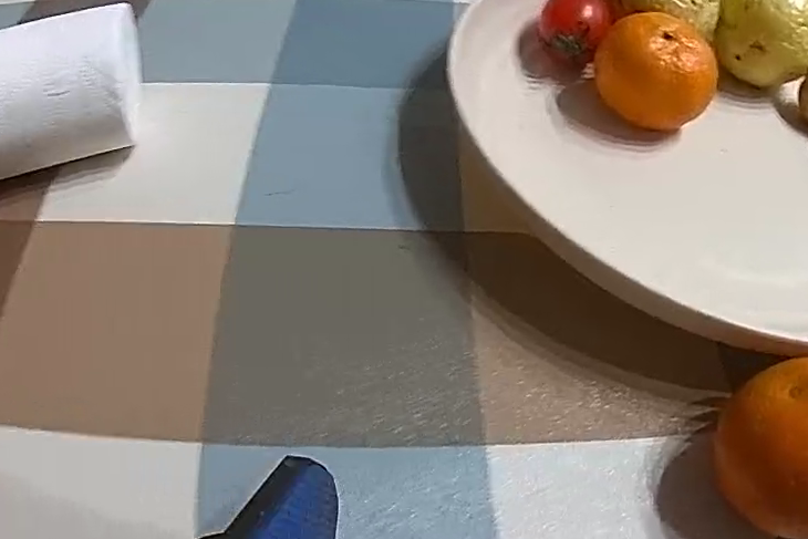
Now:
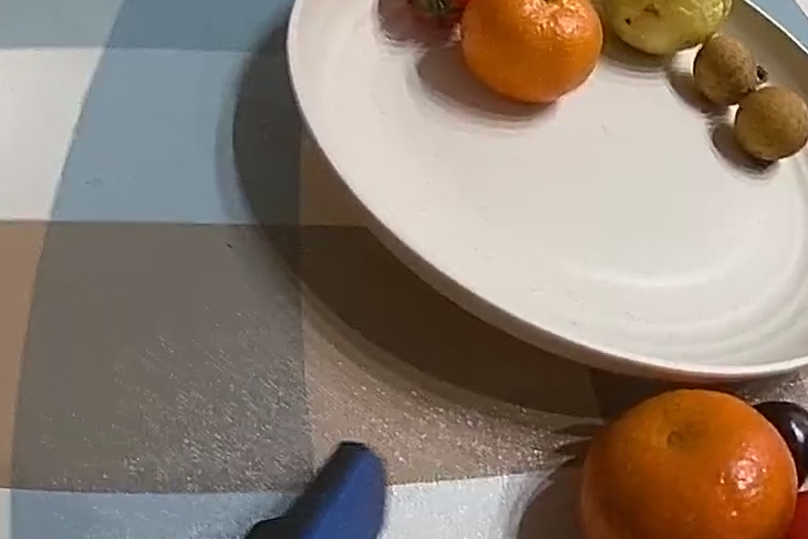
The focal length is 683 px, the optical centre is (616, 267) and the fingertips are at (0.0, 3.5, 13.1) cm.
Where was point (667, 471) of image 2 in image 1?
[789, 415]
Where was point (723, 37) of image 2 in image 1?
out of view
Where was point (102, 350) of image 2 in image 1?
[290, 330]
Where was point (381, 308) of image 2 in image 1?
[539, 299]
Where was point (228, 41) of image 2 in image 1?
[385, 78]
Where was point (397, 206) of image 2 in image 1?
[556, 214]
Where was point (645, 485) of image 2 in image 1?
[770, 428]
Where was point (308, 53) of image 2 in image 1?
[466, 89]
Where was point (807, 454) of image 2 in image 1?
out of view
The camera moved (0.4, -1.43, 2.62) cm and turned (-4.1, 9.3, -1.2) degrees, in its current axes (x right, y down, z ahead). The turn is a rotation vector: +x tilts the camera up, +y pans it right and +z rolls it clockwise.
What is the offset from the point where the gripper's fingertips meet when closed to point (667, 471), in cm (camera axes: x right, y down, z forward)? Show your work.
In image 1: (789, 415)
Lens distortion: small
With the camera's turn undone = (789, 415) rotated by (4.1, -9.3, 1.2) degrees = (671, 364)
Shift in y = 364 − 471 = -107 px
Pixels from centre = 364 − 267 = 97 px
Depth = (focal length × move down − pixels from centre × move ahead) ÷ shift = (683 × (-1.43) − 97 × 2.62) ÷ (-107) = (-976.69 − 254.14) ÷ (-107) = -1230.83 ÷ (-107) = 11.5 cm
Right of the camera ≈ 0.9 cm
Down from the camera ≈ 3.6 cm
From the fingertips = (right, down, depth) − fingertips = (0.9, 3.6, 11.5) − (0.0, 3.5, 13.1) = (0.9, 0.1, -1.6) cm
Between the fingers? yes
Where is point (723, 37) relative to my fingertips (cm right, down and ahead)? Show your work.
In image 1: out of view, so can't triangulate
Estimated depth ≈ 23.9 cm
Right of the camera ≈ 3.9 cm
Down from the camera ≈ -8.5 cm
From the fingertips = (right, down, depth) − fingertips = (3.9, -8.5, 23.9) − (0.0, 3.5, 13.1) = (3.9, -12.0, 10.8) cm
Between the fingers? no
